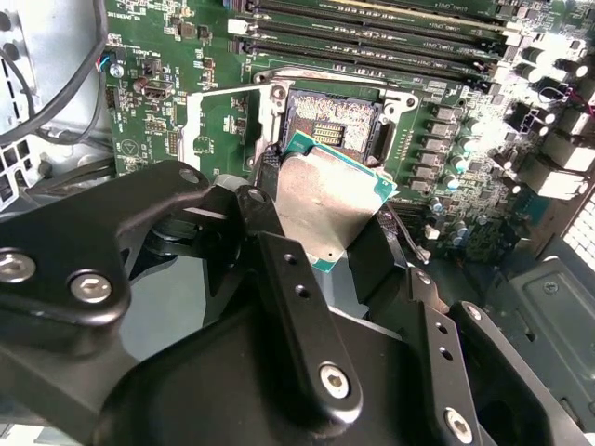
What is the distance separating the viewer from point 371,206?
0.467 ft

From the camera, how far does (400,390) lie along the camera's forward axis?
0.254ft

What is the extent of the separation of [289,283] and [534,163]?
231 millimetres

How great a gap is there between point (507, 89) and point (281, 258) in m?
0.21

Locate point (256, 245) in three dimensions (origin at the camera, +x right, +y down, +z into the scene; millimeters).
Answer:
(-10, 6, 93)

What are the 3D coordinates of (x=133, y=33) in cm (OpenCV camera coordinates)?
(-9.4, -10.8, 21.0)

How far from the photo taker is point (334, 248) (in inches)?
6.00

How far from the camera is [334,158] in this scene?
0.14 m

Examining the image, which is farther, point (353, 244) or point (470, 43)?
point (470, 43)

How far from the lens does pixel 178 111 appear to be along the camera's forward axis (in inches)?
9.27

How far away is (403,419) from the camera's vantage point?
0.07 metres

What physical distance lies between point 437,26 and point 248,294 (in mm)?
192

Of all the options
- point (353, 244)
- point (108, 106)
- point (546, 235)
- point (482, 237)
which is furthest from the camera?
point (482, 237)

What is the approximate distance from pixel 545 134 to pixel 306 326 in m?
0.25

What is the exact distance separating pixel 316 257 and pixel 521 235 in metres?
0.19

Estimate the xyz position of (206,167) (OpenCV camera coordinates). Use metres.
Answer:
(-0.063, -0.037, 0.258)

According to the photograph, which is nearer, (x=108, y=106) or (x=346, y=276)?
(x=108, y=106)

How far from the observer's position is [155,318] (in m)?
0.21

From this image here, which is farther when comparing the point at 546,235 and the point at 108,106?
the point at 546,235

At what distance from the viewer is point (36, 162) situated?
0.874 feet

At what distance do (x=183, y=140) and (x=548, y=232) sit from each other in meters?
0.26

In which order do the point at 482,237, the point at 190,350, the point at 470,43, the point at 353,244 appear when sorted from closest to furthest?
the point at 190,350 < the point at 353,244 < the point at 470,43 < the point at 482,237

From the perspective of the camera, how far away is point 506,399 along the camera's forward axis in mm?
92
